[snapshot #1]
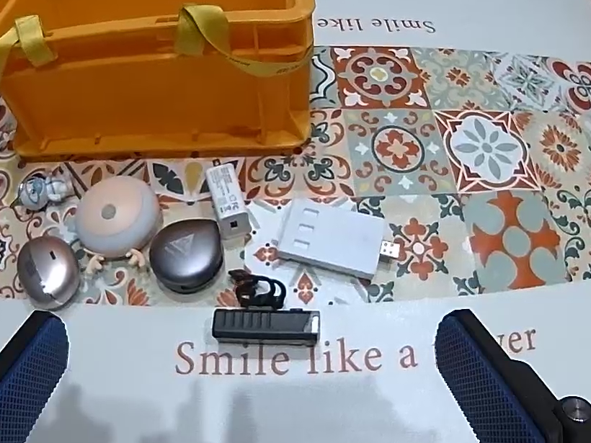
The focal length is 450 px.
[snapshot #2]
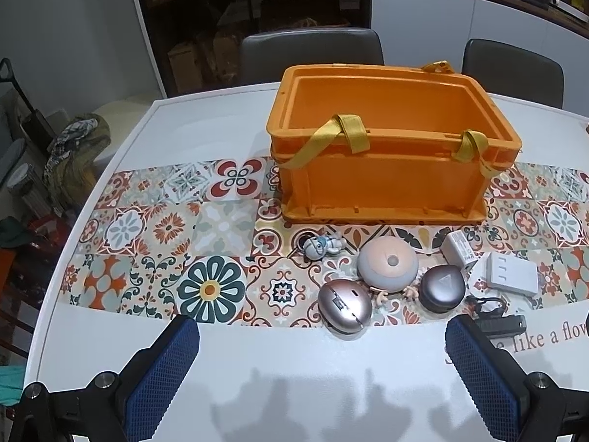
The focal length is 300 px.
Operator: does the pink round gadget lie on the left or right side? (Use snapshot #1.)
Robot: left
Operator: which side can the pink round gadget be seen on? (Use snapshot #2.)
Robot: right
